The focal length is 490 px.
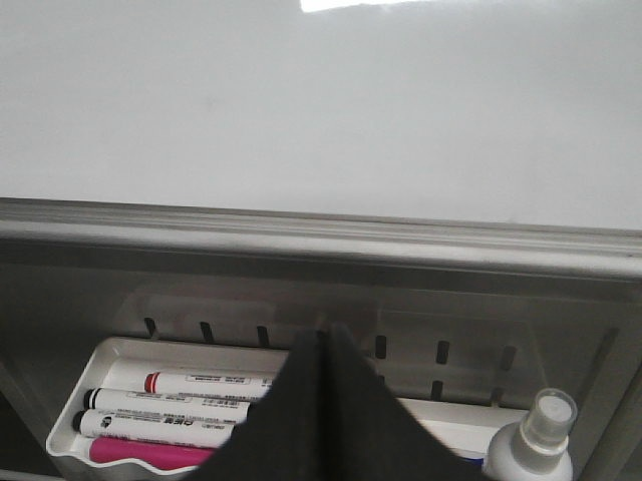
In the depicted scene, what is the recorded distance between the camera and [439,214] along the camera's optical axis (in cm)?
21.0

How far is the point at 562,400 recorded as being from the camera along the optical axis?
23.3cm

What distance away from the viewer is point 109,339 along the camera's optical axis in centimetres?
34.7

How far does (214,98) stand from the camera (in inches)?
8.88

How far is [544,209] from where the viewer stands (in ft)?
0.677

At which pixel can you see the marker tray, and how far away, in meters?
(119, 353), 0.349 meters

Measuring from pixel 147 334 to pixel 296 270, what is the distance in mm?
169

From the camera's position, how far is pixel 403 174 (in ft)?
0.699

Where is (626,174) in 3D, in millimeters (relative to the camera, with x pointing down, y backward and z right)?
(-23, -204, 124)

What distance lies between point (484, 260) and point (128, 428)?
0.788 feet

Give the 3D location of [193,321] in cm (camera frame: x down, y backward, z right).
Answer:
(5.9, -32.0, -8.6)

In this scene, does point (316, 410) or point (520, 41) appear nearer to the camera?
point (316, 410)

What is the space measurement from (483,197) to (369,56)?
0.079 meters

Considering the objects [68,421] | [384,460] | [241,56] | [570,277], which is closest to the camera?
[384,460]

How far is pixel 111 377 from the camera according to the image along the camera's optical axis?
0.339 meters

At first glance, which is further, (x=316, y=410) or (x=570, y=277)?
(x=570, y=277)

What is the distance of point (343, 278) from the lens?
0.748ft

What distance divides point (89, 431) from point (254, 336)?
0.114 meters
